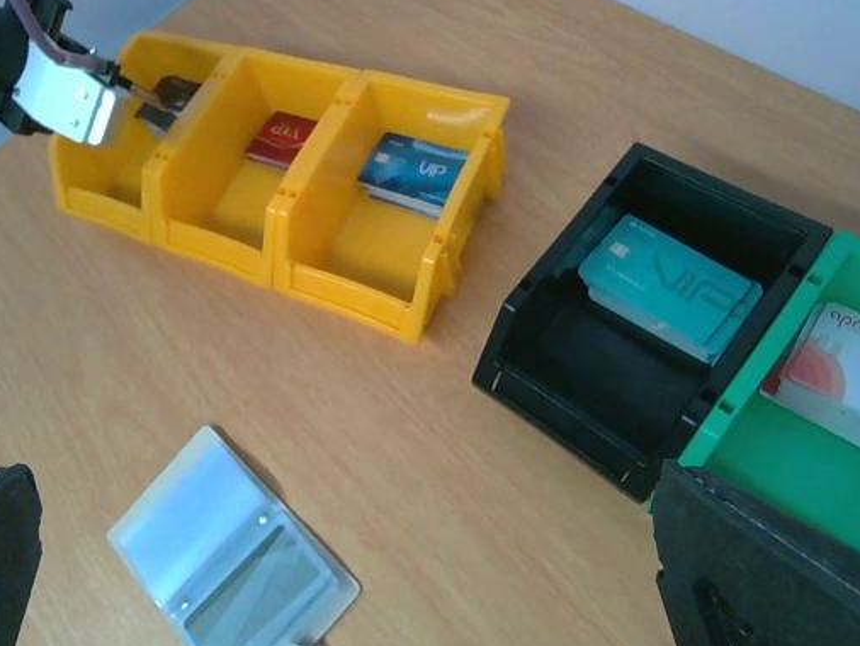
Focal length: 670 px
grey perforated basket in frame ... No
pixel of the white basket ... White basket not visible
the green bin depth (from camera) ... 386 mm
blue card position in the image ... (410, 170)
measured depth of the red card at (284, 135) ... 594 mm
black bin position in the image ... (599, 376)
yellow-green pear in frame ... No
